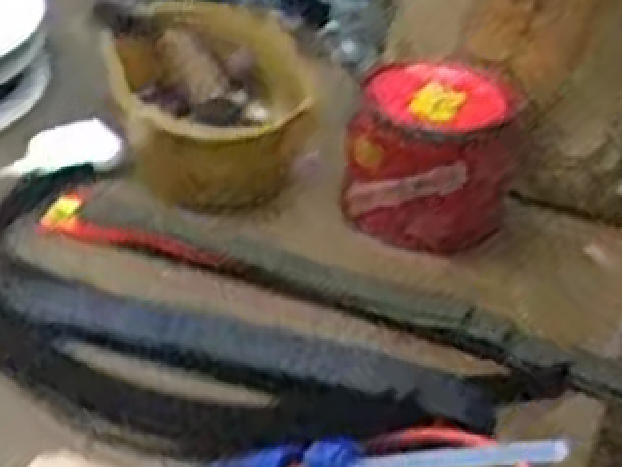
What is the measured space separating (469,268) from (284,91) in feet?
0.663

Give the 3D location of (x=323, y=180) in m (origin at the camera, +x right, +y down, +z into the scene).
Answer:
(0.009, -0.037, 0.951)

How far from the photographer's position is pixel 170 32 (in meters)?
0.982

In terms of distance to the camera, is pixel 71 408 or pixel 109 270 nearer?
pixel 71 408

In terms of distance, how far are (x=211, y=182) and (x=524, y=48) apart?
0.752ft

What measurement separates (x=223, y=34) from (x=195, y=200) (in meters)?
0.174

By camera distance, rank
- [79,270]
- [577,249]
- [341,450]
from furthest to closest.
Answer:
[577,249] > [79,270] > [341,450]

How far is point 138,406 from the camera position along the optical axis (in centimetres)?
70.9

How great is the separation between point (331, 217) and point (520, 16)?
0.625ft

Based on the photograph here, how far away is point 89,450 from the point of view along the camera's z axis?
68.9 cm

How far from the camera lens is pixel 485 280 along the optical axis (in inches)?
34.97

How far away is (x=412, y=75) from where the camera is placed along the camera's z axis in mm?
883

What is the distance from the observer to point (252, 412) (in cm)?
70.7

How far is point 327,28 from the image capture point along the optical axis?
108.9 centimetres

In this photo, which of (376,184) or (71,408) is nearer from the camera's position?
(71,408)

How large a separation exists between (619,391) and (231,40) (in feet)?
1.326

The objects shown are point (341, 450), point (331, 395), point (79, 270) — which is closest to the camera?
point (341, 450)

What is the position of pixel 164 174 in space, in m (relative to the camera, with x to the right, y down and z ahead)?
(-0.095, -0.038, 0.875)

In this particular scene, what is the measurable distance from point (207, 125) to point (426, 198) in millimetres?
146

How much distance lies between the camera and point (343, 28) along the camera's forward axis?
3.515 feet

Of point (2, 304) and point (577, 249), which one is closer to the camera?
point (2, 304)

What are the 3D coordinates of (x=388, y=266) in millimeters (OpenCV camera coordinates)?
(51, 22, 890)

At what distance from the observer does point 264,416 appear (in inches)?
27.88
